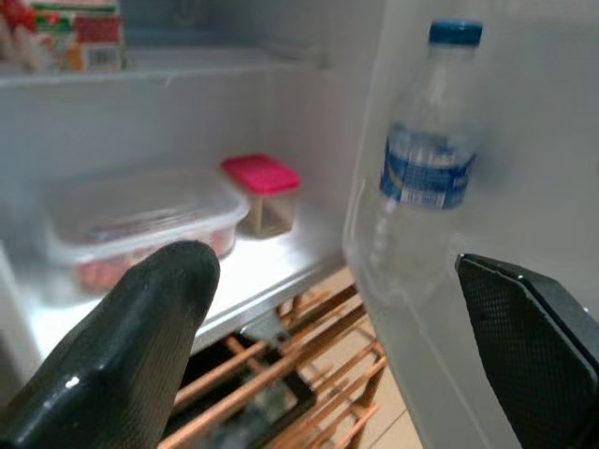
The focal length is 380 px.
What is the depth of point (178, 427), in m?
0.307
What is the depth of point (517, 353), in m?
0.077
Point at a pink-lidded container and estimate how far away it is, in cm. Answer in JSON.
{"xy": [269, 182], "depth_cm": 43.2}
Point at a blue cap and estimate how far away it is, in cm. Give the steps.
Location: (452, 32)
Edges: (455, 44), (456, 20)
Size in the image = √((456 - 455)² + (44 - 20)²) = 24 px
Actual size ≈ 1.4 cm
Depth = focal length · actual size / size in the image = 380 · 1.4 / 24 = 22.2 cm
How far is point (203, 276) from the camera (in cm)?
8.8
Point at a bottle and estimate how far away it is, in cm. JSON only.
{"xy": [437, 111], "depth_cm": 25.1}
